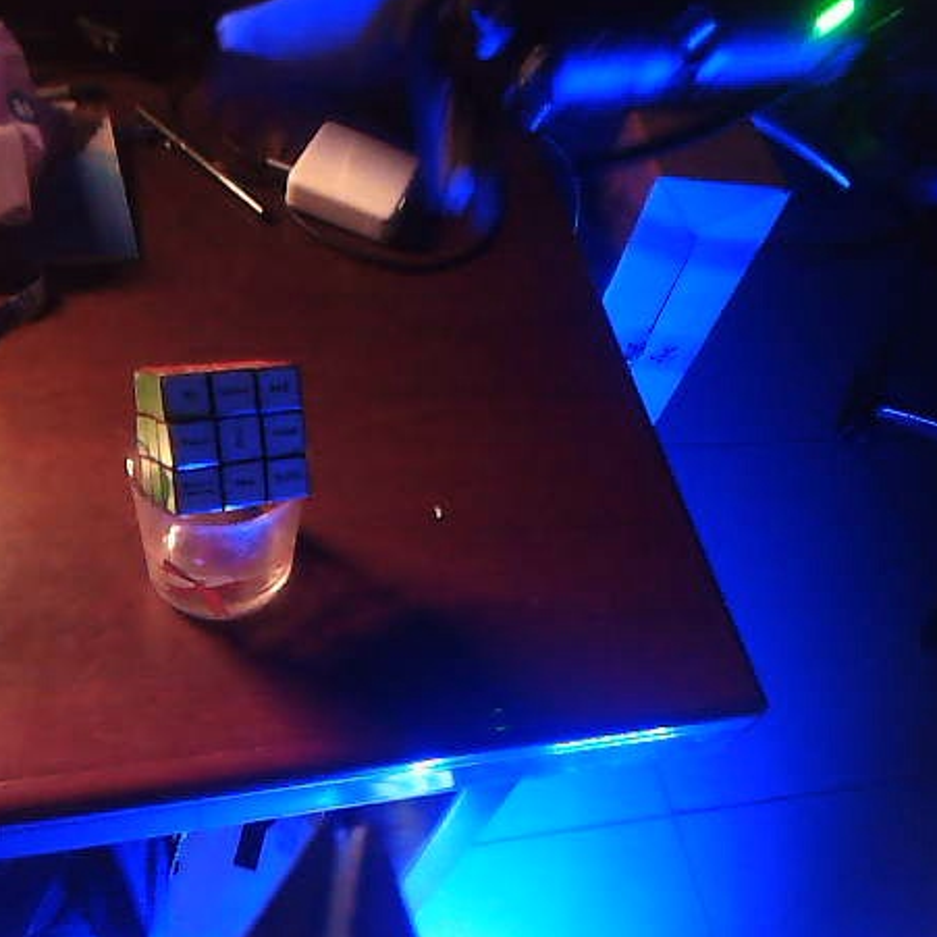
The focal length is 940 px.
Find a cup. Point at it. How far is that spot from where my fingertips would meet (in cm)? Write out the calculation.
Where the fingertips would meet: pixel (347, 839), depth ≈ 9.5 cm
Cup: pixel (221, 564), depth ≈ 43.9 cm
Forward = object depth - fingertip depth = 43.9 - 9.5 = 34.4 cm
Right of the fingertips ≈ -9.2 cm
Down from the fingertips ≈ 1.0 cm
Total distance = sqrt(forward^2 + right^2 + down^2) = sqrt(34.4^2 + (-9.2)^2 + 1.0^2) = 35.6 cm
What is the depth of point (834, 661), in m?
1.454
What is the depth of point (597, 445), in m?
0.599
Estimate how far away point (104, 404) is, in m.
0.549
